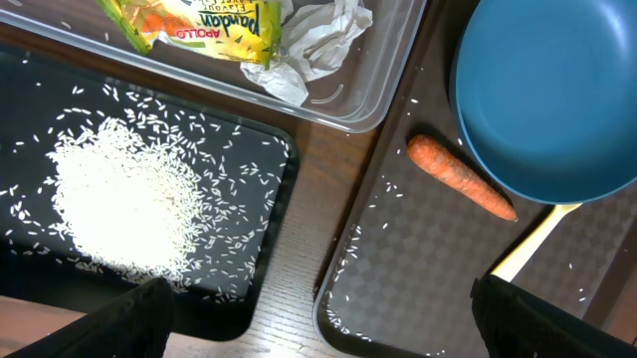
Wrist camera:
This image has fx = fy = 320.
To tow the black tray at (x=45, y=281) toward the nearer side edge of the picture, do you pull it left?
Yes
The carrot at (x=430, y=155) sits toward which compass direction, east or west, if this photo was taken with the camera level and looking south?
West
